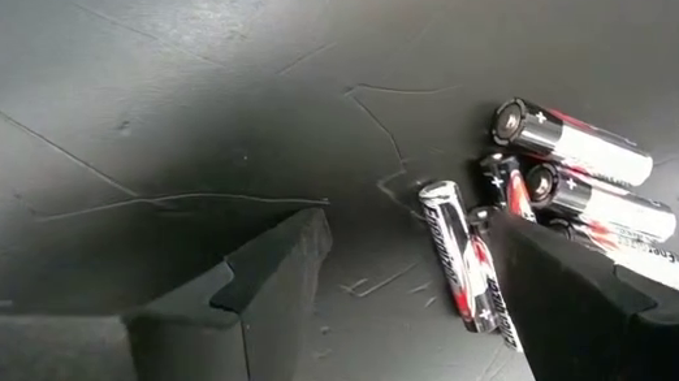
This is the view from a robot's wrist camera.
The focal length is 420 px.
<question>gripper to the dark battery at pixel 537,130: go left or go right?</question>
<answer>right</answer>
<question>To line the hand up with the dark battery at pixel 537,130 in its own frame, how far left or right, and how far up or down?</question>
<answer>right by 34 mm, up by 25 mm</answer>
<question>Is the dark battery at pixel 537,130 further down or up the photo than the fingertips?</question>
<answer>up</answer>
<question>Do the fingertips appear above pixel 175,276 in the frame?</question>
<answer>yes</answer>
